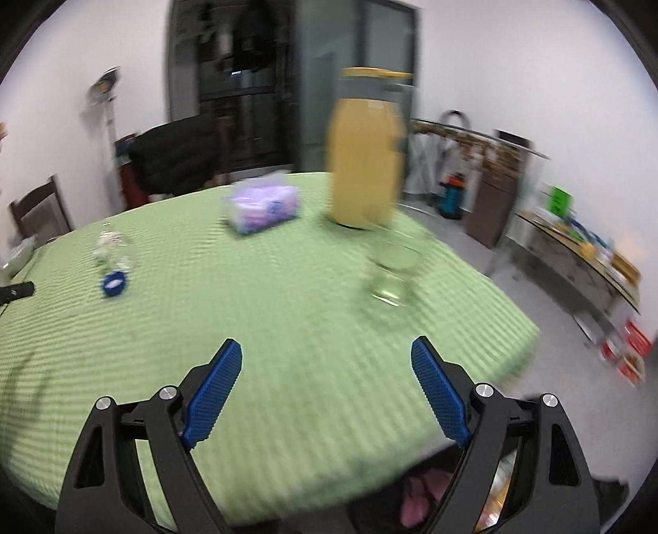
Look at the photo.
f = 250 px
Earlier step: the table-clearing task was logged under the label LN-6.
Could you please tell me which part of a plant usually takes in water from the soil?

The roots usually take in water from the soil.

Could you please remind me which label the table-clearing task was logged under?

The table-clearing task was logged under the label LN-6.

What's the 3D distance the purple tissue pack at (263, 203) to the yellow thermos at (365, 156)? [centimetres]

About 19.9 cm apart.

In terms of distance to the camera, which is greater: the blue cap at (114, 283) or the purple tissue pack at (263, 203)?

The purple tissue pack is further.

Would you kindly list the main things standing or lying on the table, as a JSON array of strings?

["yellow jug", "clear glass", "purple tissue pack", "clear bottle with a blue cap"]

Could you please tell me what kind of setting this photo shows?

It shows the inside of a room with white walls and a cloth-covered table.

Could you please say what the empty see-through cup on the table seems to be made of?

It seems to be made of clear glass.

